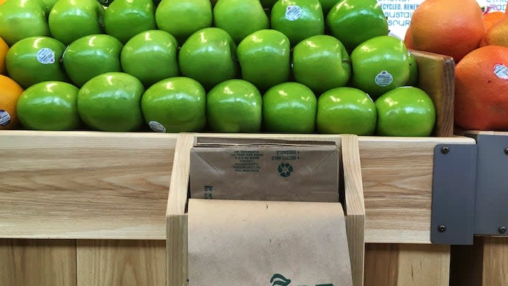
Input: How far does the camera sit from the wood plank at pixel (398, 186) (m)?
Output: 0.892 meters
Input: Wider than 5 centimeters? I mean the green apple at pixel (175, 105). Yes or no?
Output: yes
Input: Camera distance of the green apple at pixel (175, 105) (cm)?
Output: 91.3 centimeters
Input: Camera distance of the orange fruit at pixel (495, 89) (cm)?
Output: 91.7 centimeters
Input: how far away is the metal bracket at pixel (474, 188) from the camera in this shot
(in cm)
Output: 89.1 centimeters
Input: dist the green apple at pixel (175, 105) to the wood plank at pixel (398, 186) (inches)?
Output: 11.1 inches
